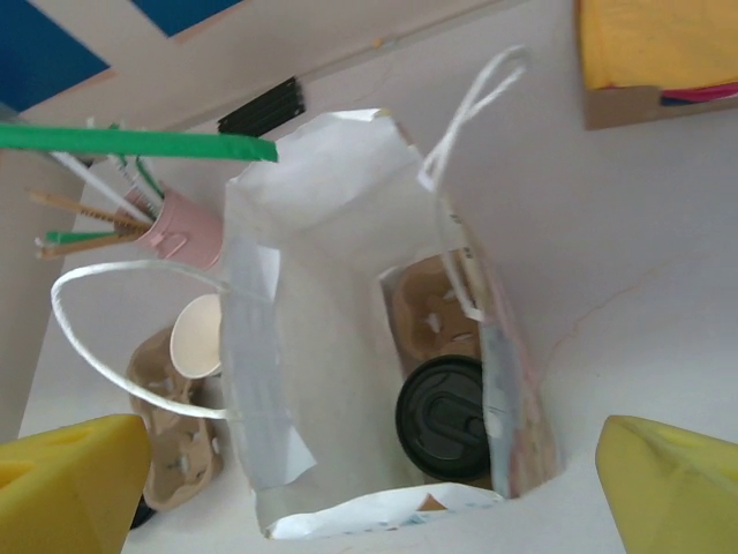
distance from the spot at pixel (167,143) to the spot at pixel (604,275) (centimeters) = 39.2
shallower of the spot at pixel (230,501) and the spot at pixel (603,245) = spot at pixel (603,245)
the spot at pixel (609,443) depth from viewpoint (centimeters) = 9.1
